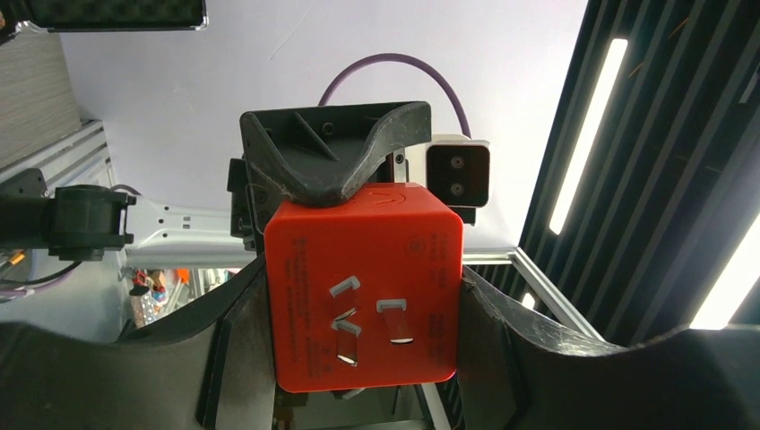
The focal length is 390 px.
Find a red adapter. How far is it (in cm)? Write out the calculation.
Position in the image: (365, 254)
Endpoints: (269, 293), (460, 278)
Size in the image = √((460 − 269)² + (293 − 278)²) = 192 px
Physical size ≈ 5.7 cm
Depth = focal length × physical size / size in the image = 390 × 5.7 / 192 = 11.6 cm
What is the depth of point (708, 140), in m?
2.014
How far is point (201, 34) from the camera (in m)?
0.679
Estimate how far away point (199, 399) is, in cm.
6.8
